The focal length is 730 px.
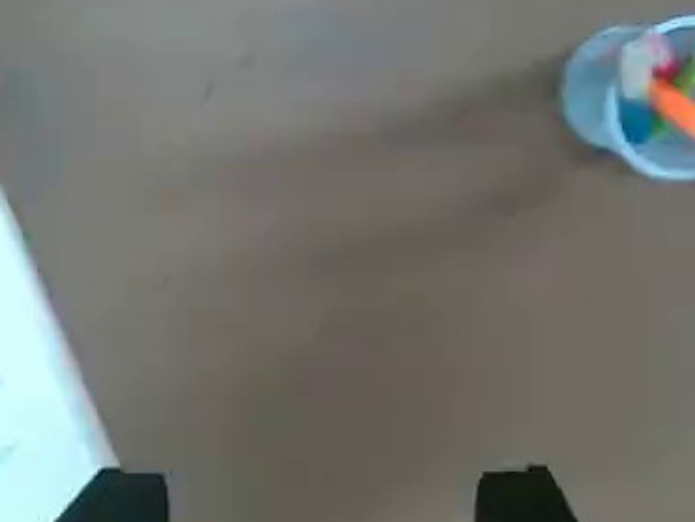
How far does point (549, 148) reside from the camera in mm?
497

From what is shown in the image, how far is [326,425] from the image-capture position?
553mm

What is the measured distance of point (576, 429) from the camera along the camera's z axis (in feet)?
1.85

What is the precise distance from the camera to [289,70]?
47.5 cm

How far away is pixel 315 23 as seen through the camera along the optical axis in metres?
0.47

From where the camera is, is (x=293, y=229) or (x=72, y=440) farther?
(x=72, y=440)

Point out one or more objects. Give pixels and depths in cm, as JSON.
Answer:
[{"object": "blue pen", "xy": [637, 115], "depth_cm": 43.9}]

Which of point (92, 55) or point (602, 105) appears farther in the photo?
point (92, 55)

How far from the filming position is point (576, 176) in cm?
50.3

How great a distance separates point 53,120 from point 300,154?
0.16m

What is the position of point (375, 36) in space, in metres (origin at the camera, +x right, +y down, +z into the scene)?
(0.019, -0.147, 0.471)

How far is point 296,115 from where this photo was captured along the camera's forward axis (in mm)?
484

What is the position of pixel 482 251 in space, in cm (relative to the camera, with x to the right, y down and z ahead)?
(9.7, -0.7, 51.7)

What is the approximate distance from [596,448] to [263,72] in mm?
383

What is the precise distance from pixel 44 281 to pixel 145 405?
0.12m

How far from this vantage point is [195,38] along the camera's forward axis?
0.47 m

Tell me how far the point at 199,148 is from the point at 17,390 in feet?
0.73

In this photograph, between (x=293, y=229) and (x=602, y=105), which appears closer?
(x=602, y=105)
